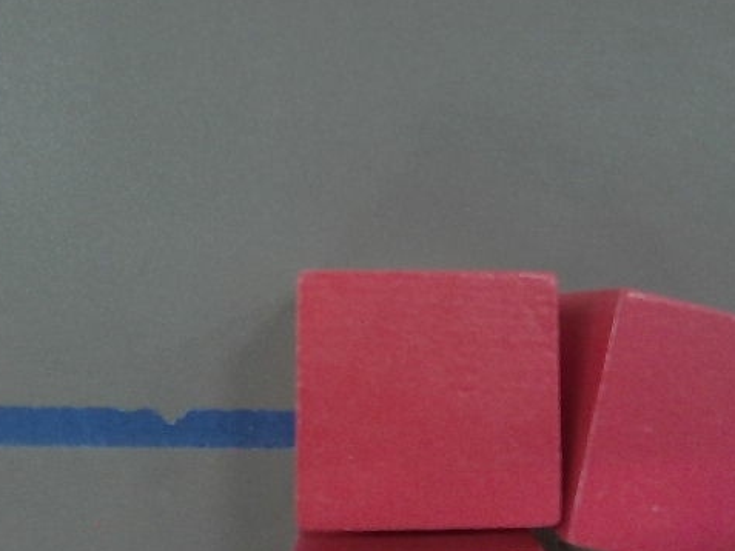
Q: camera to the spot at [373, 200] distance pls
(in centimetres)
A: 18.9
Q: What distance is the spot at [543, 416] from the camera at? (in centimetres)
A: 13.8
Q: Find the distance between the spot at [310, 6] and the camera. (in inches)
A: 7.5
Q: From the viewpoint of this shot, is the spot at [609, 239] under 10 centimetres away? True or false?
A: False.
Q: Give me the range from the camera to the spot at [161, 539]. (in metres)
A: 0.181
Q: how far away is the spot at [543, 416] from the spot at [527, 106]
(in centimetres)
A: 9.1
